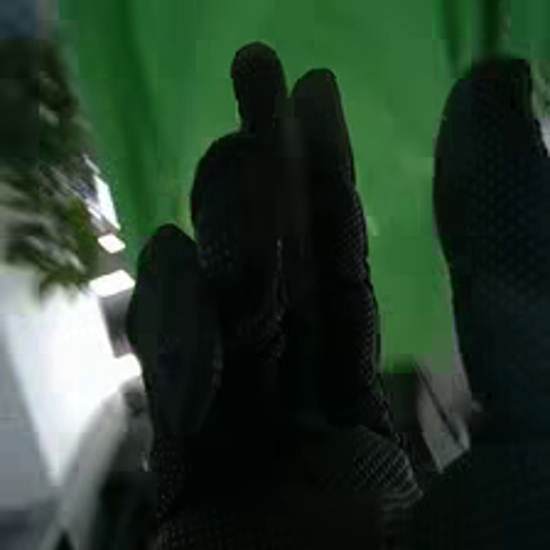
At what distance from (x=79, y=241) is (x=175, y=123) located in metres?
1.77

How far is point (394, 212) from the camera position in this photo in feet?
4.26

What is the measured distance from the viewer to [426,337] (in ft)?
4.59

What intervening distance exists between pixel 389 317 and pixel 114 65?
1.41 metres

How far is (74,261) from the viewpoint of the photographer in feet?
8.00

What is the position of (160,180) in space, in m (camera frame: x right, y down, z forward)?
(-0.555, -0.247, 1.313)

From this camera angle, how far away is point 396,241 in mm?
1323

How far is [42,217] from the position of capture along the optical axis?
2.27 metres

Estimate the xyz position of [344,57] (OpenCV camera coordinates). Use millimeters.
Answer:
(285, -513, 1170)

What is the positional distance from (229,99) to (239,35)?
152 millimetres

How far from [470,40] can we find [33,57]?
9.565 feet

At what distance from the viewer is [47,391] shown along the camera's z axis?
7.569ft

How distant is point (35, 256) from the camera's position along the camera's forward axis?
7.455 feet

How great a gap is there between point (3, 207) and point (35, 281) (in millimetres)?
377

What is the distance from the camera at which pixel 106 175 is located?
1.21 m

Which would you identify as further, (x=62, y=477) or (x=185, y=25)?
(x=62, y=477)

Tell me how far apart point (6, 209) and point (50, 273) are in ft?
1.26

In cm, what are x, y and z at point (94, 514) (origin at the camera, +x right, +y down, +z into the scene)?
(-174.0, 129.0, 261.0)

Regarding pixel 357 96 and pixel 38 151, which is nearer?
pixel 357 96

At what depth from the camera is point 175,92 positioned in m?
1.23

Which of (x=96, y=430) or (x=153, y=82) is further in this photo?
(x=96, y=430)
